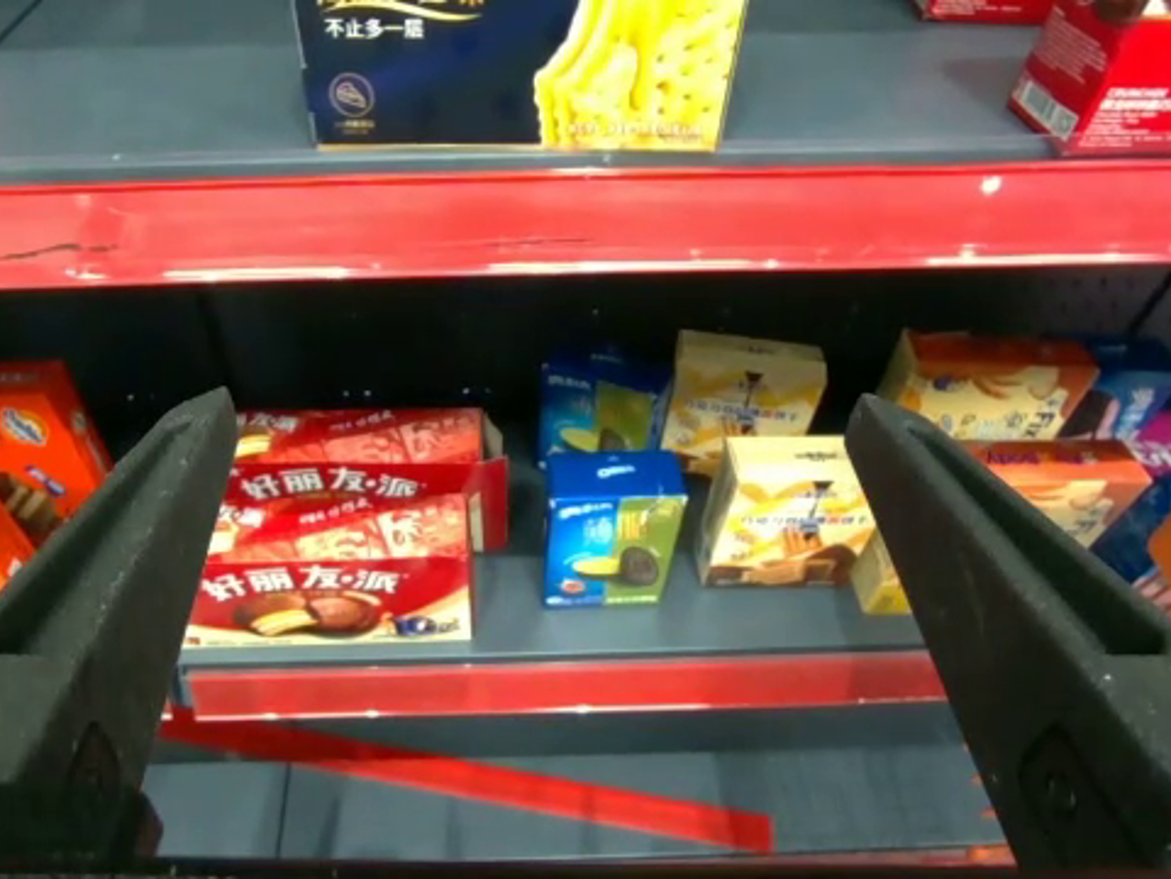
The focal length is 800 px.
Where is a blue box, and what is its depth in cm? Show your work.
Pixel: (618, 489)
Edge pixels: (550, 529), (679, 529)
Size in pixels = 679 − 550 = 129 px
Actual size ≈ 9.7 cm
Distance from the camera = focal length × actual size / size in pixels = 800 × 9.7 / 129 = 60.2 cm
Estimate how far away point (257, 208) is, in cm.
31.6
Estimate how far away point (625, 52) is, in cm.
29.7
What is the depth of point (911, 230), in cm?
33.9
